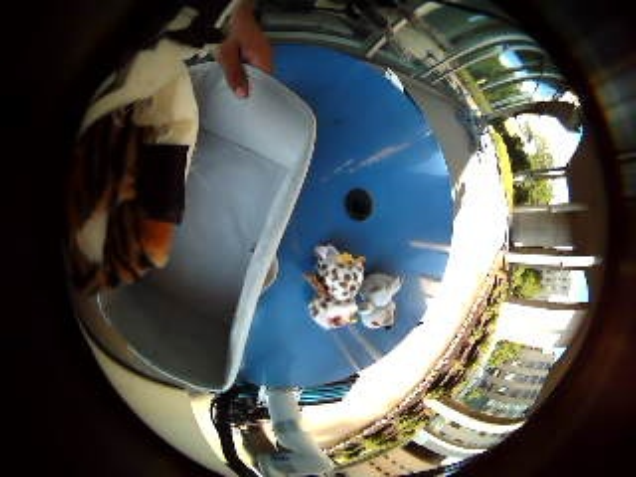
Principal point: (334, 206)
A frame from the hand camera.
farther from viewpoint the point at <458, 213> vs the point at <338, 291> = the point at <458, 213>
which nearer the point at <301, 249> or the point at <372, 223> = the point at <301, 249>
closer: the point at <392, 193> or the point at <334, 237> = the point at <334, 237>
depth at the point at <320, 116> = 29.5 centimeters
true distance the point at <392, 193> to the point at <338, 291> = 28.1 centimeters
